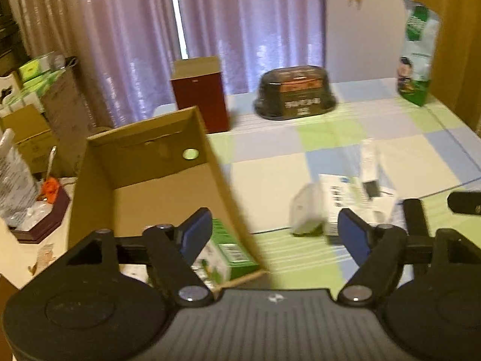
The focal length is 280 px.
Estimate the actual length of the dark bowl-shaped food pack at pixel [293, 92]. roughly 17.7 centimetres
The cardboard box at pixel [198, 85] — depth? roughly 54.9 centimetres
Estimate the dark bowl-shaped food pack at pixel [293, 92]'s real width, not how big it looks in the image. roughly 12.5 centimetres
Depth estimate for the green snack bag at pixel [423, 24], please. roughly 57.5 centimetres
